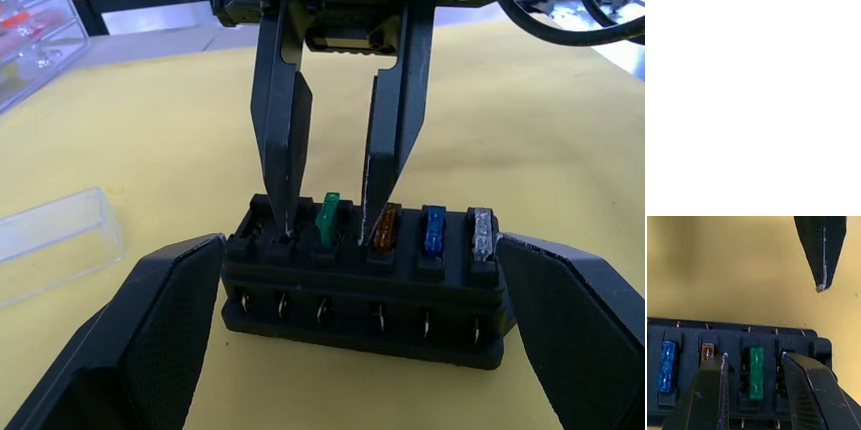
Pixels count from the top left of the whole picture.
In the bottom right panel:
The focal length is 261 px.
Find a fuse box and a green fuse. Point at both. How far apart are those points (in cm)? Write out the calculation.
Fuse box: at (737, 407), depth: about 10.6 cm
Green fuse: at (755, 373), depth: about 10.5 cm
Gap across the image: about 1.5 cm
Depth gap = 10.6 - 10.5 = 0.1 cm
Distance = sqrt(gap across the image^2 + depth gap^2) = sqrt(1.5^2 + 0.1^2) = 1.5 cm
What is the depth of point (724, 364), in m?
0.095
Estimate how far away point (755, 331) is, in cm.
12.1
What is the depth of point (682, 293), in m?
0.134
